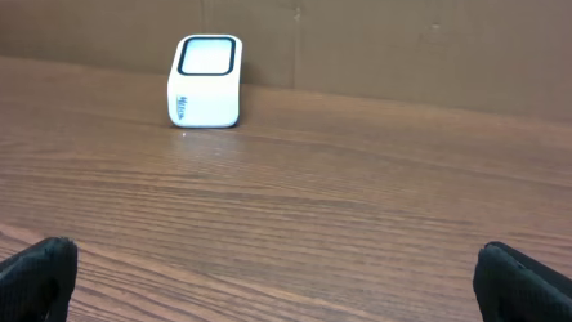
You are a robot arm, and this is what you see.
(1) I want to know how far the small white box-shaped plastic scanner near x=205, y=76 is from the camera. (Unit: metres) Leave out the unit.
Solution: 0.524
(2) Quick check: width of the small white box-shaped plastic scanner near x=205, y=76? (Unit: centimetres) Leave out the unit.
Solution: 8.7
